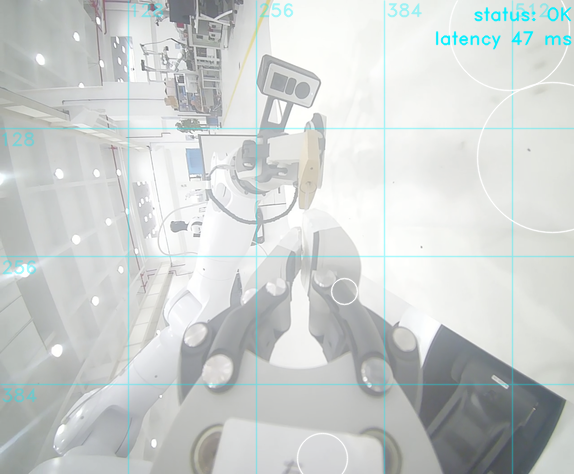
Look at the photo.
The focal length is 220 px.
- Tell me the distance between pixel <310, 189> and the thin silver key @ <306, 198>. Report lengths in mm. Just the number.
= 10
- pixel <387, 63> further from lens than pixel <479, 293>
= yes
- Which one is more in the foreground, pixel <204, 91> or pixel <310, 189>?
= pixel <310, 189>
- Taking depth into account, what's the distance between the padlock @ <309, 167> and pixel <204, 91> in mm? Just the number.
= 6940
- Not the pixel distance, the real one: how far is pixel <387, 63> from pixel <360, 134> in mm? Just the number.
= 92
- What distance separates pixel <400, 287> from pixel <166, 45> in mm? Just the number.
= 7775
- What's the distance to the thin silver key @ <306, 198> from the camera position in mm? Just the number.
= 194
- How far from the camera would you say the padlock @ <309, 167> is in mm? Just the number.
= 176
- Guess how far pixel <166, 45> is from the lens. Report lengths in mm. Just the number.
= 5321
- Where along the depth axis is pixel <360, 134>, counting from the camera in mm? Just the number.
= 315
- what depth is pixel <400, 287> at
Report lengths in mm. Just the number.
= 290
